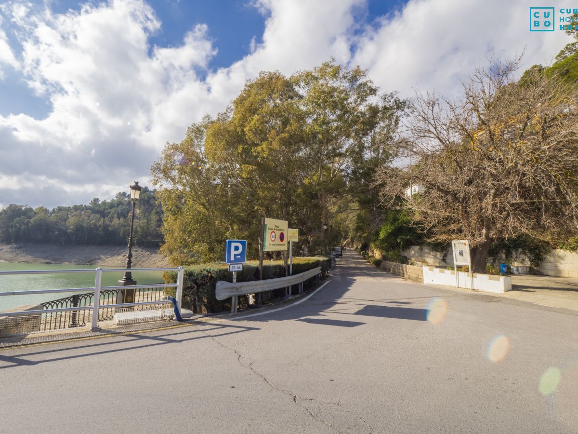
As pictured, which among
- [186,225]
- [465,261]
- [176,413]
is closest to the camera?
[176,413]

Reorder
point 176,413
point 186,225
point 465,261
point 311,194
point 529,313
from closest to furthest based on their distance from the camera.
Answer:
point 176,413 < point 529,313 < point 465,261 < point 186,225 < point 311,194

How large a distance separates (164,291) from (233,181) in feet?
44.6

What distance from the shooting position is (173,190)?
20999mm

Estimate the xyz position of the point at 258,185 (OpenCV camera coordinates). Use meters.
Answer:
(-2.30, -2.36, 22.44)

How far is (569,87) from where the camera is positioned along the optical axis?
16018mm

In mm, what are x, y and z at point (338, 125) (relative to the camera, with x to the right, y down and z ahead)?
(4160, -7714, 25351)

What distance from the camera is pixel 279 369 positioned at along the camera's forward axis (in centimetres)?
397

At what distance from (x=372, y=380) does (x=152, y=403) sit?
248 centimetres

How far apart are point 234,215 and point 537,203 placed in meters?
16.5

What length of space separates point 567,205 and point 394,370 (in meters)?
12.9

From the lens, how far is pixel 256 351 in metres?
4.67

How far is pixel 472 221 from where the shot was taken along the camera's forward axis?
13.9 meters

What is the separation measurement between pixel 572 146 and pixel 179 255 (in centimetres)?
2075

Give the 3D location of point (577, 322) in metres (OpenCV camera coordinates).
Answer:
(6.67, 2.45, 7.08)

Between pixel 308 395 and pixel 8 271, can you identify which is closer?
pixel 308 395

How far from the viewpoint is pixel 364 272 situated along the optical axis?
24965 mm

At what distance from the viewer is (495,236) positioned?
13.7 m

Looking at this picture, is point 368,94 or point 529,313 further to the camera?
point 368,94

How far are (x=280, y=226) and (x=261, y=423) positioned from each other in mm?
7592

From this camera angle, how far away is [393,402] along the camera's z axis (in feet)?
10.3

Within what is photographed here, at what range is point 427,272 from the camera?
641 inches

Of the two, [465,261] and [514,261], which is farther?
[514,261]
